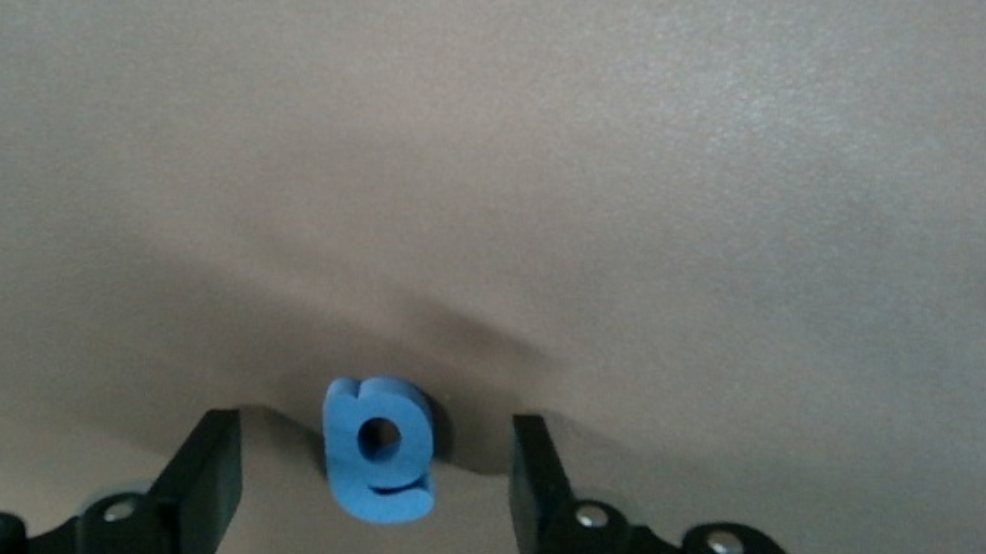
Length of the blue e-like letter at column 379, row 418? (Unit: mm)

33 mm.

